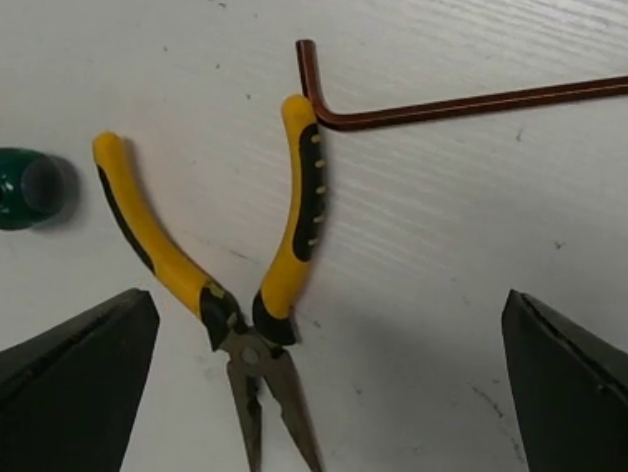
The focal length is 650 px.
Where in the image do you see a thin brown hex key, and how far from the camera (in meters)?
(522, 97), 0.218 meters

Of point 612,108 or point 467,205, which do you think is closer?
point 612,108

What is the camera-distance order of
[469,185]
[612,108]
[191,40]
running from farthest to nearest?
[191,40]
[469,185]
[612,108]

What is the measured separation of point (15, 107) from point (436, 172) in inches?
7.18

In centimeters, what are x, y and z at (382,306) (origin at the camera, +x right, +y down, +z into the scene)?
(2.7, 2.7, 25.3)

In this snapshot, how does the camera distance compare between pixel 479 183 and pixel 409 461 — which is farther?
pixel 409 461

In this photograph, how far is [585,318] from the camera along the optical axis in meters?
0.229

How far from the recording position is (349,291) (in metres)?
0.256

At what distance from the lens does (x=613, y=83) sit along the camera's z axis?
0.679ft

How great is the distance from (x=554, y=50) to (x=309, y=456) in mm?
183

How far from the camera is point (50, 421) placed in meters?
0.103

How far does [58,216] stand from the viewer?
292mm

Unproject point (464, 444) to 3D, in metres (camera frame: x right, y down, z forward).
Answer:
(0.060, 0.083, 0.254)

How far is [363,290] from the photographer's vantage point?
0.254 m

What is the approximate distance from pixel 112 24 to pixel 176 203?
7.5 centimetres

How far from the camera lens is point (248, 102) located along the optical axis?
0.827 feet

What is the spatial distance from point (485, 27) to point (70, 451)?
18.2 cm

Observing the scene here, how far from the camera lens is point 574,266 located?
0.742ft
